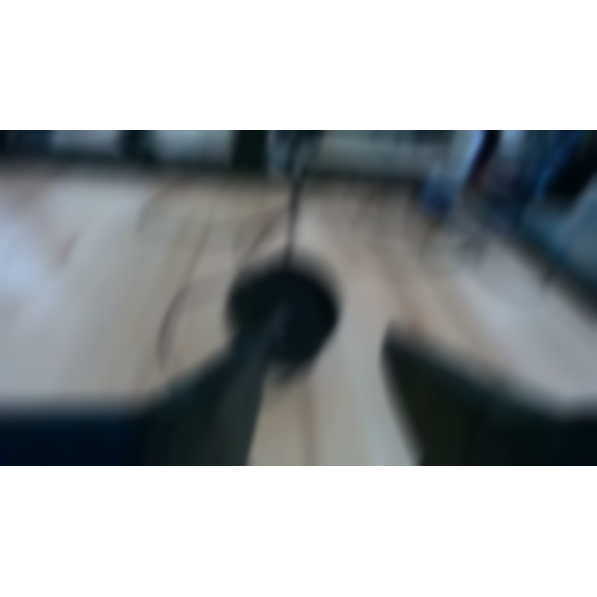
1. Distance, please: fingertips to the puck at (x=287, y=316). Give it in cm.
It's 6 centimeters.
